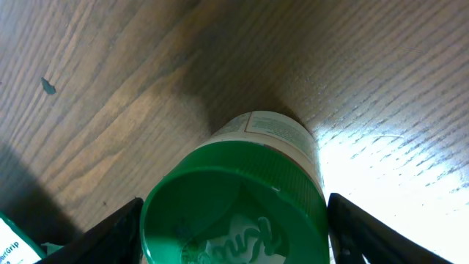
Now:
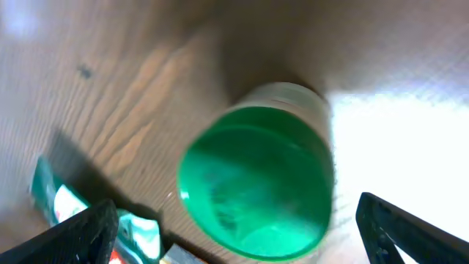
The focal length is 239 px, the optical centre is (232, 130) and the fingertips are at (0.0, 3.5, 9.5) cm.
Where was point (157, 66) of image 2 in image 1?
[136, 91]
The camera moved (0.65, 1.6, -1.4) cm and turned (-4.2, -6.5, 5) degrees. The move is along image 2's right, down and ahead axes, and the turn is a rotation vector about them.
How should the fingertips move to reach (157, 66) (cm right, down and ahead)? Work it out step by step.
Match in image 1: (136, 91)
Lens distortion: small
With the camera's turn undone = (136, 91) rotated by (4.2, 6.5, -5) degrees = (162, 82)
Disparity in y = 82 − 66 = 16 px
Pixels from centre = 82 − 130 = -48 px
Depth = (focal length × move down − pixels from centre × move ahead) / disparity = (239 × 1.6 − (-48) × (-1.4)) / 16 = (382.4 − 67.2) / 16 = 315.2 / 16 = 19.7 cm
Right of the camera = (x − centre x) × depth / focal length = (157 − 232) × 19.7 / 239 = -6.2 cm
Down from the camera = (y − centre y) × depth / focal length = (66 − 130) × 19.7 / 239 = -5.3 cm
From the fingertips = (right, down, depth) − fingertips = (-6.2, -5.3, 19.7) − (0.0, 3.5, 9.5) = (-6.2, -8.8, 10.2) cm
If I closed now, would that point be between the fingertips? no
